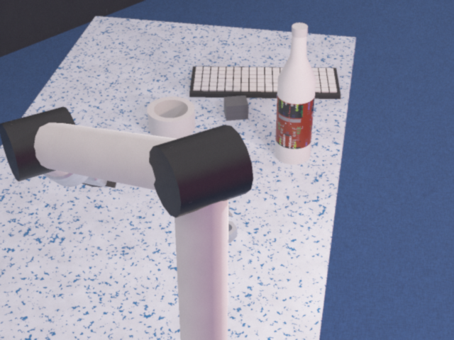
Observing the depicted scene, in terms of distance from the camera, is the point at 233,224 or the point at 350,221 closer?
the point at 233,224

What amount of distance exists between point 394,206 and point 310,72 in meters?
1.448

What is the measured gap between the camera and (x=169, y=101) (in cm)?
178.5

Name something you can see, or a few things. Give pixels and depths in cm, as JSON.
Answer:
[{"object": "block", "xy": [235, 108], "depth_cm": 178.3}, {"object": "keyboard", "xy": [255, 82], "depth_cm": 190.6}]

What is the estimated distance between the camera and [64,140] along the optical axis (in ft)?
2.783

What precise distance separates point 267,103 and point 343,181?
4.017 ft

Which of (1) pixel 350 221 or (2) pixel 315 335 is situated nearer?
(2) pixel 315 335

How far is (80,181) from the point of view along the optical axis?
1.030 m

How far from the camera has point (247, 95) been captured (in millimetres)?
1873

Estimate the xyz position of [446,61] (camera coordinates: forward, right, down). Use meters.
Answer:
(3.770, 1.045, -0.518)

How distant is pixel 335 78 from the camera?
1.926 meters

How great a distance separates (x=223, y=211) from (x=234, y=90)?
114.3 cm

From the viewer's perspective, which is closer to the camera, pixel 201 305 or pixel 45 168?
pixel 201 305

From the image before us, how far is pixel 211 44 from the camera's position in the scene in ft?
6.875

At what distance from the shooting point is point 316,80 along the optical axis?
1.912 m

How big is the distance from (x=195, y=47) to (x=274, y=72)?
0.258m

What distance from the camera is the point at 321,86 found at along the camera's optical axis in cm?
188.8

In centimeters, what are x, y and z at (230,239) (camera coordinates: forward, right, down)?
(146.4, 0.7, 12.9)
